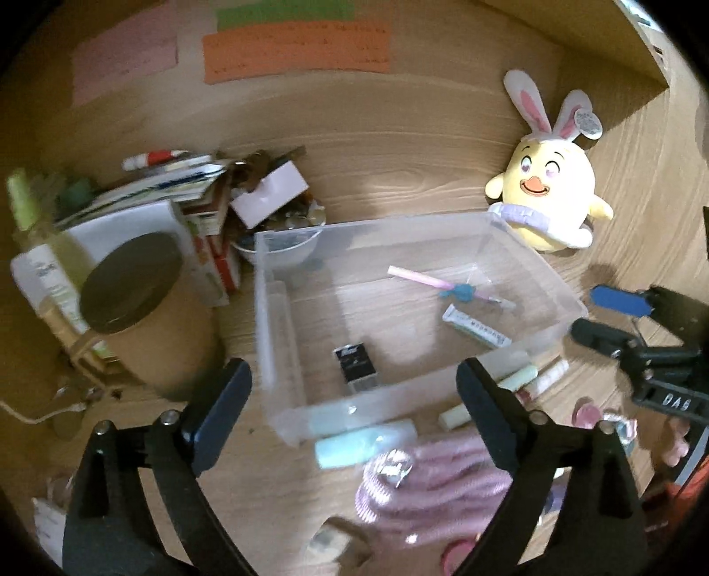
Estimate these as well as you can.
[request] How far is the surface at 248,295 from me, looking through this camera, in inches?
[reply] 11.0 in
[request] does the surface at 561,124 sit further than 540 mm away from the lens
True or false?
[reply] false
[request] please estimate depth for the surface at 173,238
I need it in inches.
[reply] 6.7 in
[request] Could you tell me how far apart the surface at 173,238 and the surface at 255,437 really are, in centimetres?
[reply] 16.4 cm
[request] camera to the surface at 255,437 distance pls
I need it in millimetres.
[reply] 174 mm
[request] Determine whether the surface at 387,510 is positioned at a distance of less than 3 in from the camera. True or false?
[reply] false
